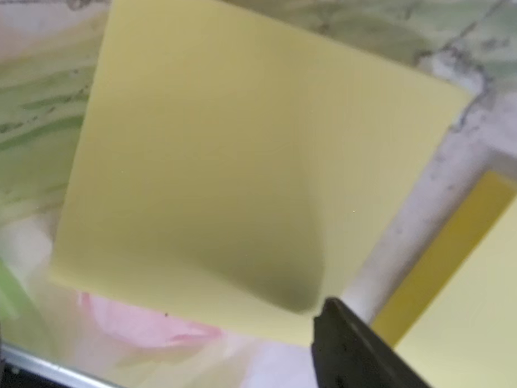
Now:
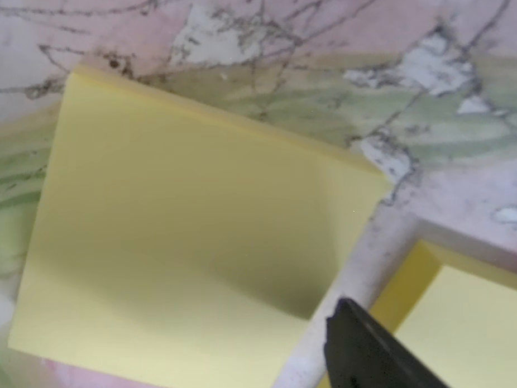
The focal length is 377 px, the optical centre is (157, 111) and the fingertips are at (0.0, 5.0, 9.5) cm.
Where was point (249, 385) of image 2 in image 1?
[295, 327]
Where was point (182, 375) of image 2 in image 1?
[228, 313]
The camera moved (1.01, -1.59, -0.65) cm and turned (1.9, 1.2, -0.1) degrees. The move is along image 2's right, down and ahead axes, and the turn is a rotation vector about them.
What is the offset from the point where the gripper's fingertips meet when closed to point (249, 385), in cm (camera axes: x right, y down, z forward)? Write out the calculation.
In image 1: (295, 327)
Lens distortion: small, but non-square pixels can throw off triangulation
Depth ≈ 11.1 cm
Right of the camera ≈ 2.7 cm
Down from the camera ≈ 7.6 cm
From the fingertips = (right, down, depth) − fingertips = (2.7, 7.6, 11.1) − (0.0, 5.0, 9.5) = (2.7, 2.6, 1.6) cm
Would the fingertips close on that exact spot? no
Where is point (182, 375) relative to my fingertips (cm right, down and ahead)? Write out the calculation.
In image 1: (228, 313)
Lens distortion: small, but non-square pixels can throw off triangulation
Depth ≈ 10.9 cm
Right of the camera ≈ 0.7 cm
Down from the camera ≈ 7.2 cm
From the fingertips = (right, down, depth) − fingertips = (0.7, 7.2, 10.9) − (0.0, 5.0, 9.5) = (0.7, 2.2, 1.4) cm
Would the fingertips close on that exact spot? no
